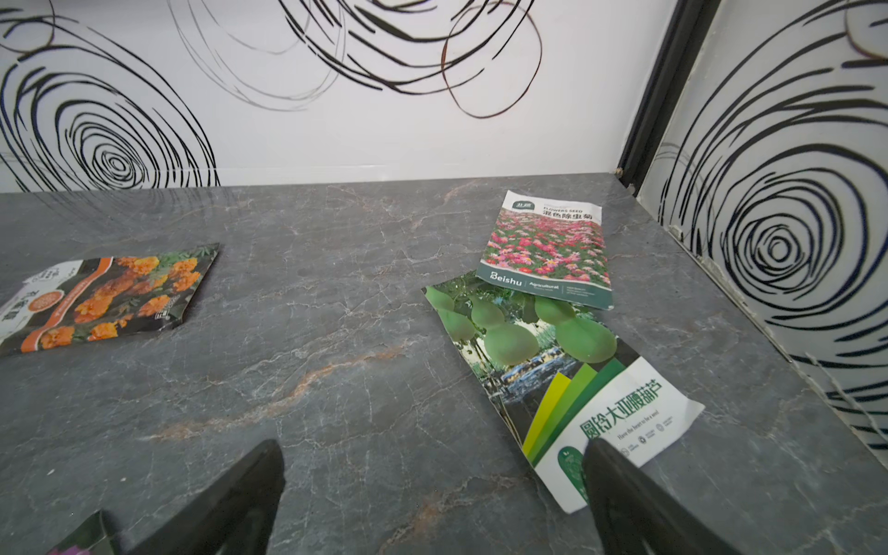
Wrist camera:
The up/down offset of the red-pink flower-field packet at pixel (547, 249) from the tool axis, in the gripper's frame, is 27 mm down.
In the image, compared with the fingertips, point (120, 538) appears lower.
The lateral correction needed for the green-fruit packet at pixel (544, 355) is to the right.
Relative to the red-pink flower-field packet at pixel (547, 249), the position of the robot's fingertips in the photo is lower.
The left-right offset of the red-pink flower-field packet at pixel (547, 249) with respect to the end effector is 108 mm right.
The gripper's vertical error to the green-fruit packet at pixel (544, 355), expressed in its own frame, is 60 mm down.
